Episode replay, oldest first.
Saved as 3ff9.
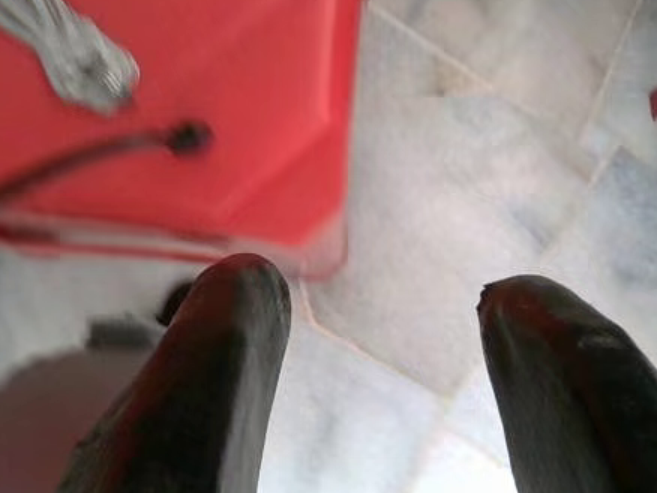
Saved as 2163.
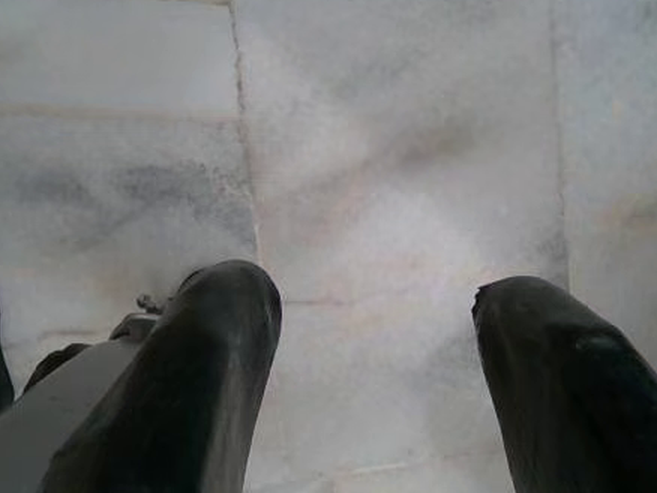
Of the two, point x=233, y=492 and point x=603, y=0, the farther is point x=603, y=0.
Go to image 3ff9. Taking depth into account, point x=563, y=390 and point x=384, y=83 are 605 mm apart.
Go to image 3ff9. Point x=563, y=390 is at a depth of 67 mm.
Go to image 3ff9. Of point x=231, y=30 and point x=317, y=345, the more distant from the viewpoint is point x=317, y=345.
